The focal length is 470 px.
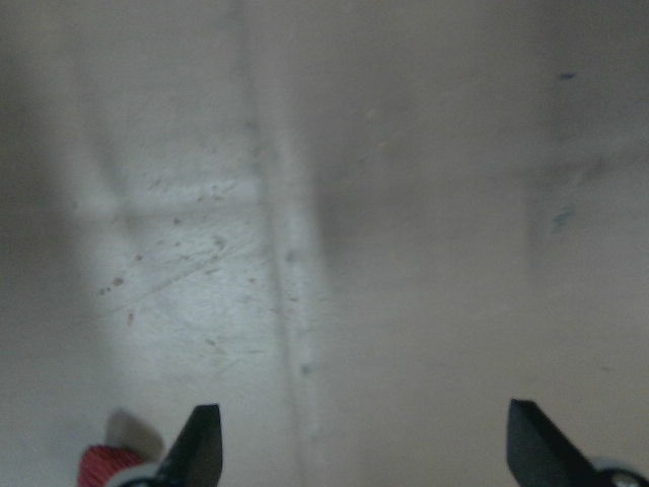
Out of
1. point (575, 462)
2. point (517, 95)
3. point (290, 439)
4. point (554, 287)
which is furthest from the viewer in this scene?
point (290, 439)

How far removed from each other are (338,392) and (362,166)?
0.357ft

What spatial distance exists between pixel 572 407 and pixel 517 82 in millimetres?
157

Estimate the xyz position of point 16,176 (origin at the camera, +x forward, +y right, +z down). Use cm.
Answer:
(20.3, -13.4, -3.0)

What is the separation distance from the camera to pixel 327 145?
0.199 metres

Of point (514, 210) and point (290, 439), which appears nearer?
point (514, 210)

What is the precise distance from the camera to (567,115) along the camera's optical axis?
19.5 cm

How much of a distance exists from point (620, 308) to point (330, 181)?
0.480 ft

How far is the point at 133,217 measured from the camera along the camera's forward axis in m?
0.207

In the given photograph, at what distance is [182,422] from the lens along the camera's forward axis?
0.762 feet

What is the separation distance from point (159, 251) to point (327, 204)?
0.078 m

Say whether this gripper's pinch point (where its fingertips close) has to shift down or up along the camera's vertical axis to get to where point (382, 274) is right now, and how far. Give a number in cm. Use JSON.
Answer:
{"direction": "up", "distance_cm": 4.4}

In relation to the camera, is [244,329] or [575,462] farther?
[244,329]

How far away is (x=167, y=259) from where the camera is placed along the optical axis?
211 mm

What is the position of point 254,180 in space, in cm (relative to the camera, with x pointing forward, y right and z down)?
(20.3, -3.1, -2.8)

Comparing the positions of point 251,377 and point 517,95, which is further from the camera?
point 251,377

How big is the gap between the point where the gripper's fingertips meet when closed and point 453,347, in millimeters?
79

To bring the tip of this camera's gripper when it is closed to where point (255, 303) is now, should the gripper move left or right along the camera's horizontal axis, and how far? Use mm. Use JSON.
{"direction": "left", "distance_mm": 45}

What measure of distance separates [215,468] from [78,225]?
127 millimetres

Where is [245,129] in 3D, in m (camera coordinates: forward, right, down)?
(0.198, -0.034, -0.048)

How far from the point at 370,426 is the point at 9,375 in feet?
0.581

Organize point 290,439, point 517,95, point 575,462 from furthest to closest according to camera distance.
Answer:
point 290,439
point 517,95
point 575,462

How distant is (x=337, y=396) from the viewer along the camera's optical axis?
22.9cm

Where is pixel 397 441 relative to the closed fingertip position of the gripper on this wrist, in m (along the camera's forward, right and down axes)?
(0.075, 0.023, 0.041)

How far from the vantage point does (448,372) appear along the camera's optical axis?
226 millimetres

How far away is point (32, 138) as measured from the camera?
199 mm

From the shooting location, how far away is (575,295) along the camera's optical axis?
8.48 inches
